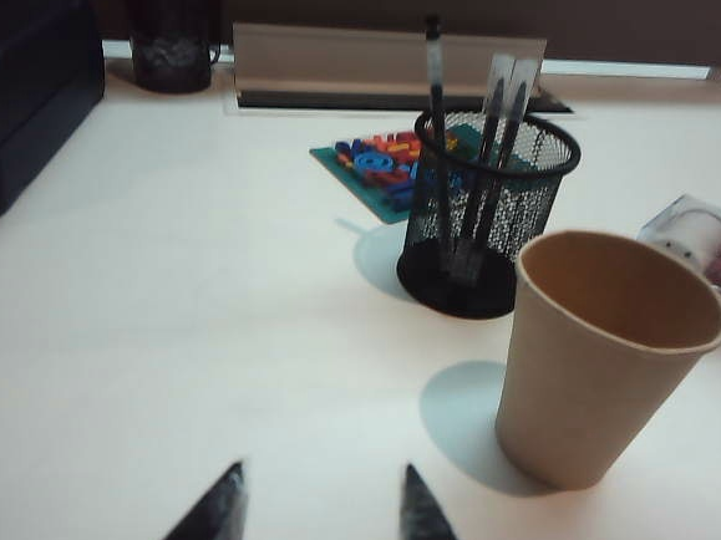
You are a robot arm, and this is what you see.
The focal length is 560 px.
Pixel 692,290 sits 8.7 inches from the camera.
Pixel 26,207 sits 15.1 inches from the camera.
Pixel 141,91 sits 22.2 inches from the camera.
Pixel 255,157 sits 18.6 inches from the camera.
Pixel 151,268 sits 13.5 inches from the camera.
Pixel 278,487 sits 9.3 inches from the camera.
